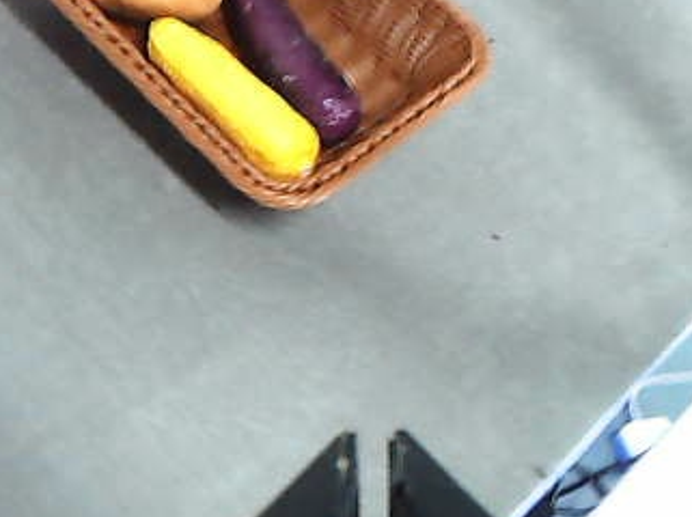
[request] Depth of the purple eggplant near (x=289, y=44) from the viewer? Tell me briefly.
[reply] Approximately 0.616 m.
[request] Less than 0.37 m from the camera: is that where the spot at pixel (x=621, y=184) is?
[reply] No
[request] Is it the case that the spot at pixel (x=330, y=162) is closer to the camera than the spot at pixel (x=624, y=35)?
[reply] Yes
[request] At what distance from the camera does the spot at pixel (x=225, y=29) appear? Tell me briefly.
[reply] Somewhere near 0.662 m.
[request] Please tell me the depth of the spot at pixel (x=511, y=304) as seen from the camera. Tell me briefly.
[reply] Looks like 0.606 m.
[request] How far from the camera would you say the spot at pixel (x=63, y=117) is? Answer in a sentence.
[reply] The camera is 0.607 m from the spot at pixel (x=63, y=117).
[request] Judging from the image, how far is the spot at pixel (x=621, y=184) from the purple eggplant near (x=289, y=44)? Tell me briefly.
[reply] roughly 0.253 m
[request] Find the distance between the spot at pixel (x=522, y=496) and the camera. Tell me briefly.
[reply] 0.535 m or so.
